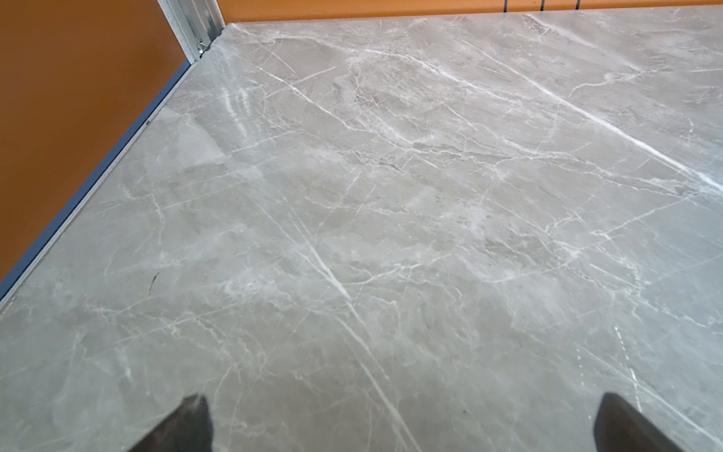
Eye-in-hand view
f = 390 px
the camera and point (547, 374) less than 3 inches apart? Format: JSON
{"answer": false}

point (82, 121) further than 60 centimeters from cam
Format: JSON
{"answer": false}

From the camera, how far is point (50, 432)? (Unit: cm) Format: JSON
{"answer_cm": 19.3}

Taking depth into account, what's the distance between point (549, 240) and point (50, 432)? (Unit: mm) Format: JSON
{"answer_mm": 243}

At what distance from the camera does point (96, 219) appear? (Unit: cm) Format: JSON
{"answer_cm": 27.0}

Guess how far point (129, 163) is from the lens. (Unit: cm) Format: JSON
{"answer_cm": 29.9}

